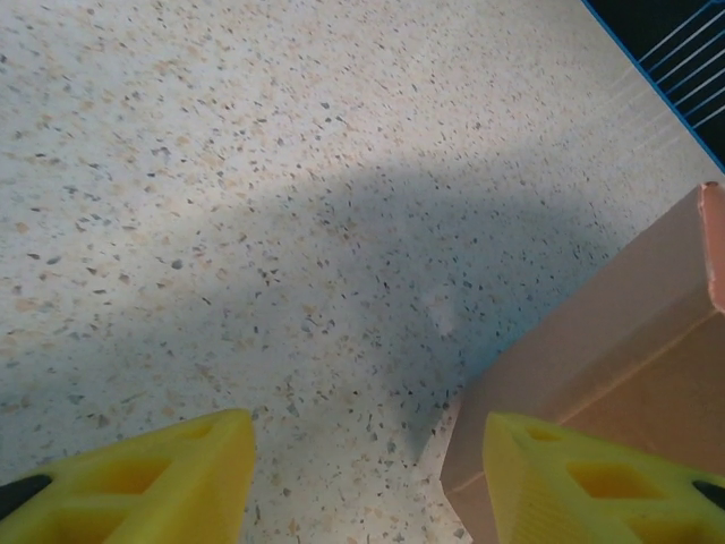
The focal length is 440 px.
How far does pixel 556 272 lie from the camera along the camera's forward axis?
239 mm

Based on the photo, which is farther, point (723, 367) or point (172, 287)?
point (172, 287)

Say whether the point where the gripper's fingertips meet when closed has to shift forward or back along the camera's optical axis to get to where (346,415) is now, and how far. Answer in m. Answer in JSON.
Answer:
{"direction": "forward", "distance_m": 0.048}

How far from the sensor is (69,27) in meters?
0.156

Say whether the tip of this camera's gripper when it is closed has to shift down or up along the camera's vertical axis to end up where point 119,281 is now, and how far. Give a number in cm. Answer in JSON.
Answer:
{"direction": "up", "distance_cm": 3.1}

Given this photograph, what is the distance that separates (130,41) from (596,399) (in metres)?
0.194

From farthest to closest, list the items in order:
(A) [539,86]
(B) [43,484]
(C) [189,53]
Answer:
(A) [539,86], (C) [189,53], (B) [43,484]

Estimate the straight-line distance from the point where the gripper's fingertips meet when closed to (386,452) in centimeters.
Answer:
5.5

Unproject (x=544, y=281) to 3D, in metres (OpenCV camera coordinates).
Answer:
(0.095, 0.005, 0.229)

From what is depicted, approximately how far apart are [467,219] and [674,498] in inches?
6.78

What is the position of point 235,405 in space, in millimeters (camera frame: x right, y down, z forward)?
(-37, 38, 126)

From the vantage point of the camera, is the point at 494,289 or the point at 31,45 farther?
the point at 494,289

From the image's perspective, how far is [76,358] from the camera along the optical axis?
4.41 inches

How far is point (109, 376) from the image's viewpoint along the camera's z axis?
11.4 cm

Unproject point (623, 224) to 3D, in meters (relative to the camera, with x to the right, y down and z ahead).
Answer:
(0.184, -0.033, 0.308)

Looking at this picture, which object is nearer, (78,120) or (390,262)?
(78,120)

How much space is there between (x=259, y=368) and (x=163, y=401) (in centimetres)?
2.8

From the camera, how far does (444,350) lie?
6.86 inches

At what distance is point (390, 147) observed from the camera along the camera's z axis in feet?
0.709

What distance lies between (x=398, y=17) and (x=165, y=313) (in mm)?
248

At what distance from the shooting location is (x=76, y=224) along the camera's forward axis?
127mm

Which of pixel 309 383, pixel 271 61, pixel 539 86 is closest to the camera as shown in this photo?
pixel 309 383

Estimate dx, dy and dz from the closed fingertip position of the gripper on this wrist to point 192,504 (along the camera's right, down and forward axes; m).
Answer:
(-0.026, 0.000, -0.029)

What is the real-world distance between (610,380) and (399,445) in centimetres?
7.8

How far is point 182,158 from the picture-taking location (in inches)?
6.09

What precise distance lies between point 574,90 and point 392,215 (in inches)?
11.36

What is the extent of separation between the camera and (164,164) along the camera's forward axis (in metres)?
0.150
